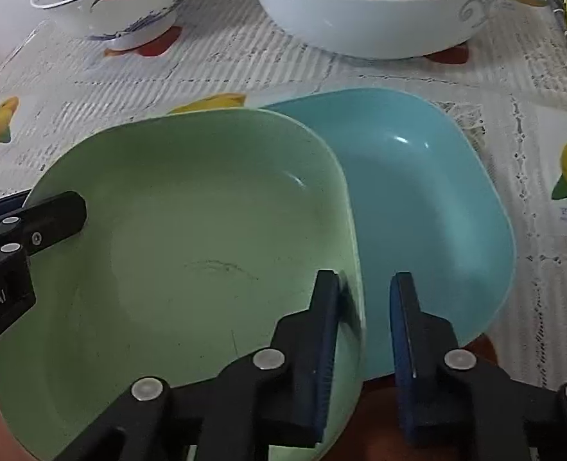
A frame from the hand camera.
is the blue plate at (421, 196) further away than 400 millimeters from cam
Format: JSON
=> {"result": false}
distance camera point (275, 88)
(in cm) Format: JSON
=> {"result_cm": 24.6}
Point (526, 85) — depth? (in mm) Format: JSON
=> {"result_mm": 221}
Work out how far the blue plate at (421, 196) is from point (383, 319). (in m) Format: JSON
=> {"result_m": 0.065}
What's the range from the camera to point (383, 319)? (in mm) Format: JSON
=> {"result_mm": 161}
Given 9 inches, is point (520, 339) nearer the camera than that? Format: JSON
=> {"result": true}
